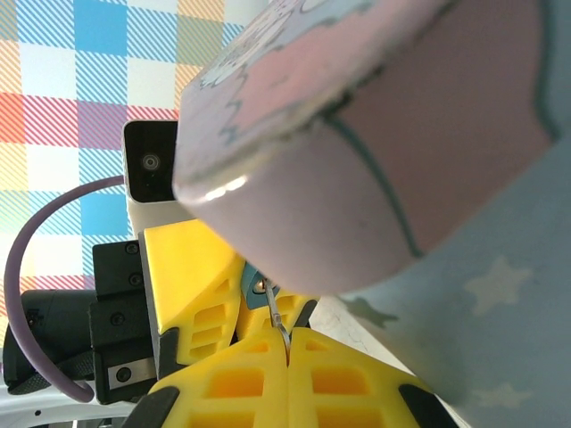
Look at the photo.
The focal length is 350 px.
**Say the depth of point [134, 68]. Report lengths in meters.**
It's about 0.664 m away.

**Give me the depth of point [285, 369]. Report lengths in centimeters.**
Somewhere near 6.9 cm.

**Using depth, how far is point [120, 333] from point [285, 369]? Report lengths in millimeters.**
Just about 109 mm.

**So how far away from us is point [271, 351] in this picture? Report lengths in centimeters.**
Roughly 7.7 cm from the viewpoint.

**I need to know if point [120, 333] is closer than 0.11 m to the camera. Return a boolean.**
false

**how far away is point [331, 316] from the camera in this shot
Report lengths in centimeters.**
It's 33.3 cm away.

